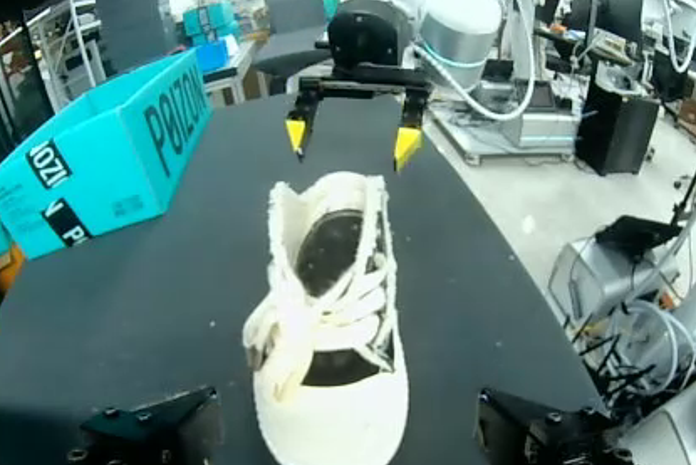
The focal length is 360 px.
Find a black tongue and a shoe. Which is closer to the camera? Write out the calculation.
Black tongue: pixel (327, 252), depth ≈ 21.9 cm
Shoe: pixel (321, 336), depth ≈ 18.5 cm
Comparison: 18.5 < 21.9
Answer: shoe
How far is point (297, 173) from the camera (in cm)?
44.0
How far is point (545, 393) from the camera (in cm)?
21.6
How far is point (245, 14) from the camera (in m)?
4.614
